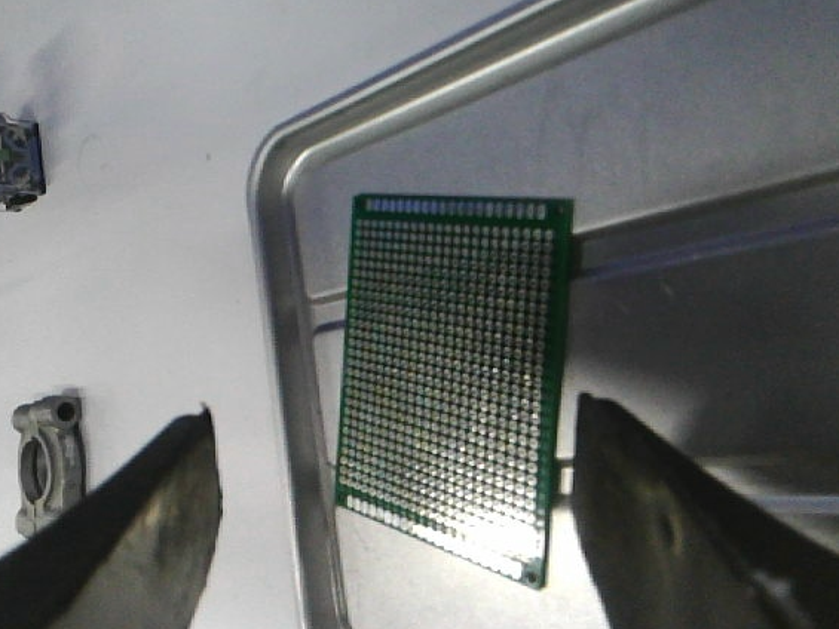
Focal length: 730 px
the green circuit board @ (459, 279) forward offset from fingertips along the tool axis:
0.053 m.
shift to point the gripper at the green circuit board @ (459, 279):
Right 0.014 m, up 0.010 m.
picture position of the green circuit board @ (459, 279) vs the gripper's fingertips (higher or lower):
Higher.
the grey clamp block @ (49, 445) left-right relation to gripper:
Left.
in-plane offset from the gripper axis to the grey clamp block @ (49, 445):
Left 0.129 m, down 0.093 m.
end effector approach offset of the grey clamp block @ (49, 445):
0.138 m.
